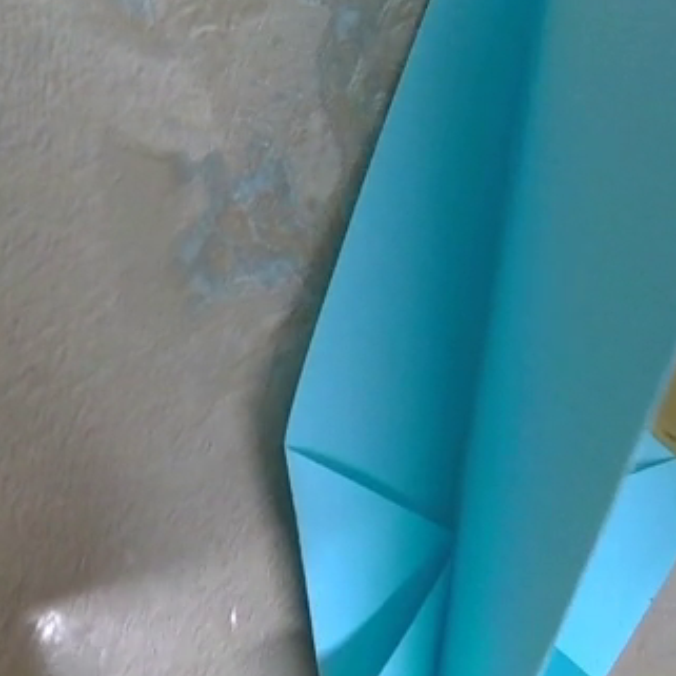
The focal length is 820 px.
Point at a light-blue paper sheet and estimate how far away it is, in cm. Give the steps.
Pixel: (597, 85)
Edge pixels: (310, 349), (640, 435)
Size in the image = sqrt((640 - 310)**2 + (435 - 349)**2) = 341 px
Actual size ~ 4.3 cm
Depth = focal length * actual size / size in the image = 820 * 4.3 / 341 = 10.3 cm
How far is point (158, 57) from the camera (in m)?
0.089
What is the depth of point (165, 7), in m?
0.088
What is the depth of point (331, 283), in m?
0.114
